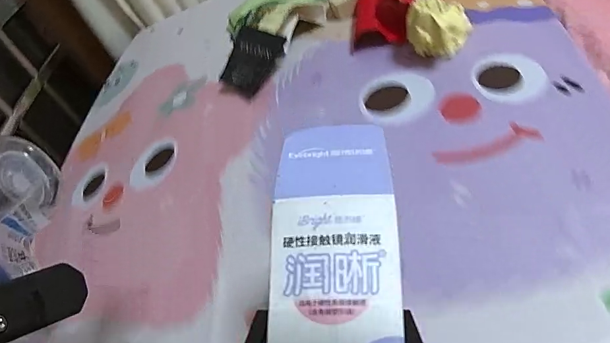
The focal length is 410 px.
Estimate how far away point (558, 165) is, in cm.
24.9
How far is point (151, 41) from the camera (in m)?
0.627
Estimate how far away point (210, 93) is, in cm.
44.1
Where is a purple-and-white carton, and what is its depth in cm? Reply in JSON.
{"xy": [331, 303], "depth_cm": 10.0}
